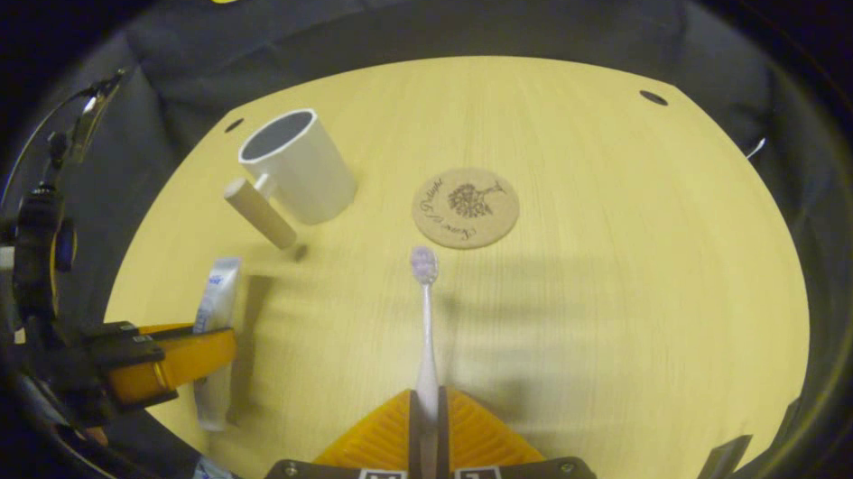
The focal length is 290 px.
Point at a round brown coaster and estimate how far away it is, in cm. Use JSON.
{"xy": [464, 201], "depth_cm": 24.1}
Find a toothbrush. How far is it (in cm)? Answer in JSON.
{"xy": [423, 262], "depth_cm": 16.2}
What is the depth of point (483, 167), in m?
0.261
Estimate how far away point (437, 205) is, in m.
0.244
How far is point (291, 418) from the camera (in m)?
0.183
